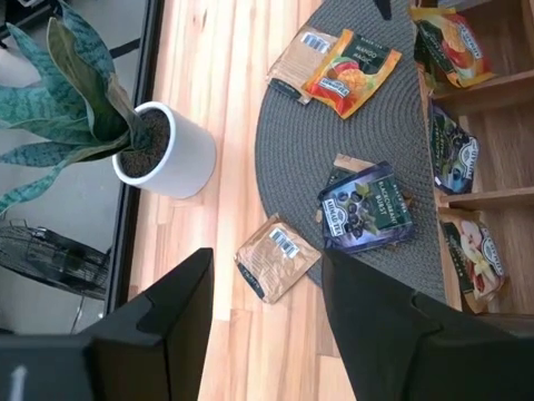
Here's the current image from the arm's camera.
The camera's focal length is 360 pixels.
1. Placing cropped thumbnails of the barcode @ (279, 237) and the potted green plant side by side in their original left-to-right order, which would be at the right end, the potted green plant or the barcode?
The barcode
2. Looking through the camera, which side of the barcode does the potted green plant sit on, left or right?
Left
3. Cutting away the image from the bottom up, is the potted green plant gone before the barcode?
No
4. Reading the picture upward from its lower edge, which comes last, the potted green plant or the barcode?
The potted green plant
